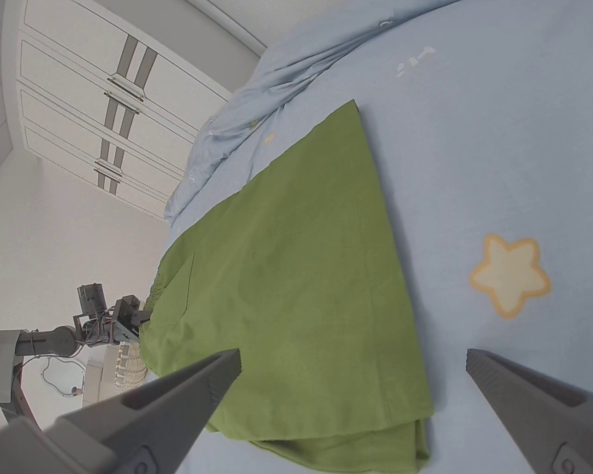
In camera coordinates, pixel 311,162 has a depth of 0.217 m.
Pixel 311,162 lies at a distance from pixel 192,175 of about 0.746 m.
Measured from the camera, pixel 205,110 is 1.129 m away.
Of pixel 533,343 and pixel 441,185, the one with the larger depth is pixel 441,185.
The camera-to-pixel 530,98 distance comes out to 0.086 m.
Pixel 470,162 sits 0.110 m from the camera.
